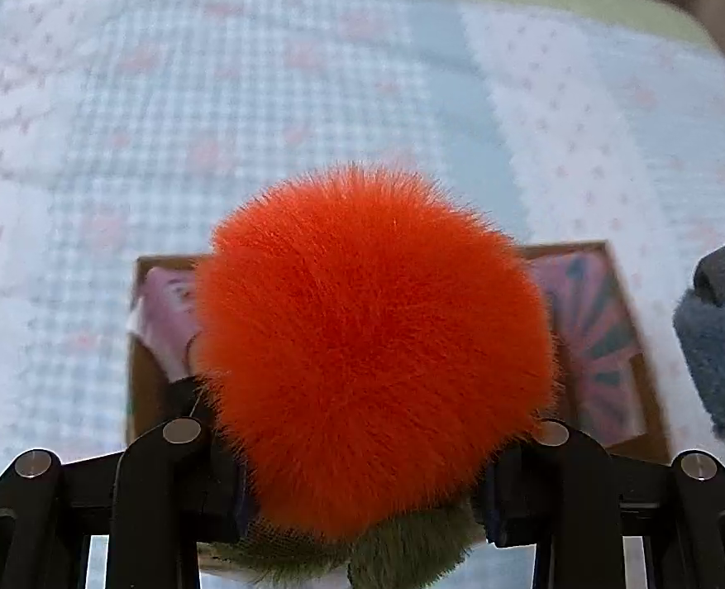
**Question:** How far away does the point at (613, 179) sit from the point where this was shot?
**Answer:** approx. 50.8 cm

**Question:** How far from the camera would you say the point at (549, 209) is?
**Answer:** approx. 47.9 cm

**Question:** Find the distance between the point at (563, 138) and the camera.
**Answer:** approx. 52.0 cm

**Question:** Where along the depth axis is the point at (236, 54), counting from the camera?
**Answer:** approx. 49.7 cm

**Question:** Identify whichever of the point at (67, 455) and the point at (496, 87) lies farther from the camera.
**Answer:** the point at (496, 87)

**Question:** Give the depth of the point at (519, 528) relative to the camera.
**Answer:** approx. 7.3 cm

**Question:** need distance the point at (613, 179) to the point at (67, 455)
**Answer:** approx. 58.9 cm

